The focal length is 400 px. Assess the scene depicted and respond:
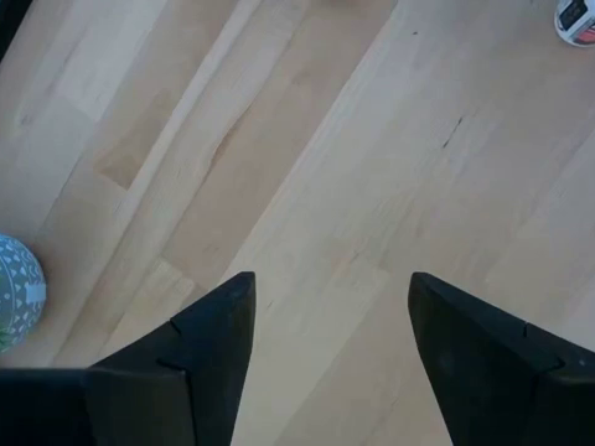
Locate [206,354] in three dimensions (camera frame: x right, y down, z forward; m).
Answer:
(-0.016, 0.023, 0.069)

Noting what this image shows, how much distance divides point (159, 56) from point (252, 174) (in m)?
0.110

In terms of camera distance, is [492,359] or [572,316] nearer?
[492,359]

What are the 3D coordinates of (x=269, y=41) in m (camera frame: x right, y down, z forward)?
(-0.019, -0.122, 0.270)

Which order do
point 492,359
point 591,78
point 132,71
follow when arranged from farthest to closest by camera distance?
1. point 132,71
2. point 591,78
3. point 492,359

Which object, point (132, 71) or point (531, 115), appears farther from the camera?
point (132, 71)

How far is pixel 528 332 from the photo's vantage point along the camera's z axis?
7.1 cm

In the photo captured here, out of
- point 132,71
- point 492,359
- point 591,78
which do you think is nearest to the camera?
point 492,359

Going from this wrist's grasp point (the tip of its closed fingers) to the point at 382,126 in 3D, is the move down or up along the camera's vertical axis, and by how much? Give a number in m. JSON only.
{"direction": "up", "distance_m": 0.081}

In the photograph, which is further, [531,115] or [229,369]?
[531,115]

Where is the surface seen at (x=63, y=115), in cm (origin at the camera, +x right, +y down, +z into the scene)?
(-17.6, -8.1, 29.9)

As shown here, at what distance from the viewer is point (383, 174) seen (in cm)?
25.8

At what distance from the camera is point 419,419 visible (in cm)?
25.5

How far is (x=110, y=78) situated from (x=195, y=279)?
15.9 cm

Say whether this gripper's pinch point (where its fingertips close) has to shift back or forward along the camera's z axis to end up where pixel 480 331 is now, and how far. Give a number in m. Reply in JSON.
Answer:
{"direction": "back", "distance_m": 0.037}

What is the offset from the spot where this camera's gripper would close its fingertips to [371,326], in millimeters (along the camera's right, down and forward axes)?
(38, 47, 151)

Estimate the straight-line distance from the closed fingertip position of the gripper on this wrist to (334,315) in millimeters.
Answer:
161

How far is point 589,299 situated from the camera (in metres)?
0.237

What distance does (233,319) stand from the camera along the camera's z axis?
0.086 meters

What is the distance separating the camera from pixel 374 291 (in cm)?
26.0

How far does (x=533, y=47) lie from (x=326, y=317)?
210 millimetres

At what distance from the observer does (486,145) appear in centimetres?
24.7

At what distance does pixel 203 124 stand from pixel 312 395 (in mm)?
200

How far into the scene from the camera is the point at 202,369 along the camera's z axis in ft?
0.224

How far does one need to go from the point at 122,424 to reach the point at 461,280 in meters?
0.240

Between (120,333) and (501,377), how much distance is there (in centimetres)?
28.5

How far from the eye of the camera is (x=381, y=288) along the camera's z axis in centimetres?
25.9
